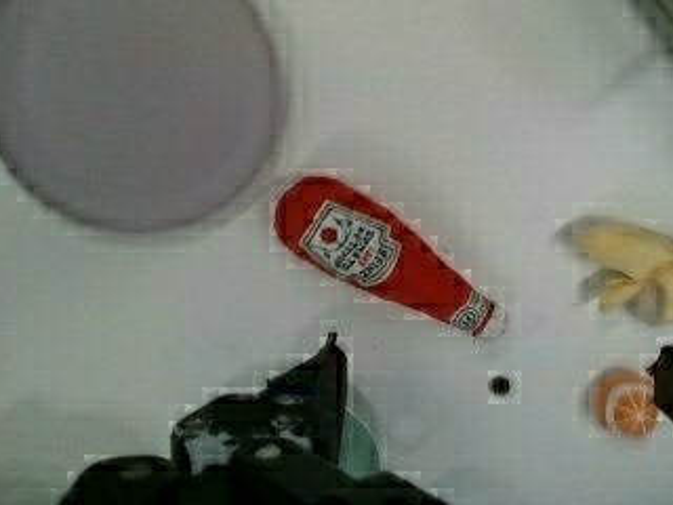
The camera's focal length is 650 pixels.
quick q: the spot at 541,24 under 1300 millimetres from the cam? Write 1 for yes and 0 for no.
1
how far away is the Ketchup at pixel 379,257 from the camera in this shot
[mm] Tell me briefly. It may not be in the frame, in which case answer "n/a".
Its depth is about 514 millimetres.
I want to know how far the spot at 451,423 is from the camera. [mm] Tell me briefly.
I'd estimate 544 millimetres.
